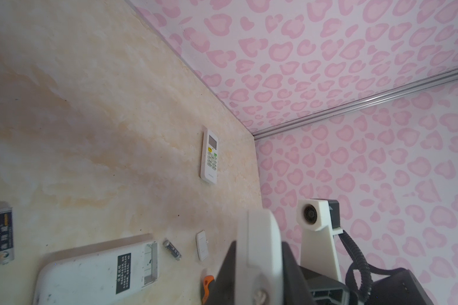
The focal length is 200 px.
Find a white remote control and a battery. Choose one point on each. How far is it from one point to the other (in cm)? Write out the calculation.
White remote control: pixel (210, 150), depth ≈ 50.1 cm
Battery: pixel (167, 244), depth ≈ 32.2 cm
Gap across the image ≈ 13.8 cm
Depth gap = 50.1 − 32.2 = 17.9 cm
Total distance = √(gap across the image² + depth gap²) = √(13.8² + 17.9²) = 22.6 cm
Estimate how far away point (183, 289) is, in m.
0.340
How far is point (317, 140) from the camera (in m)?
0.900
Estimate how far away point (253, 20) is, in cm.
48.8
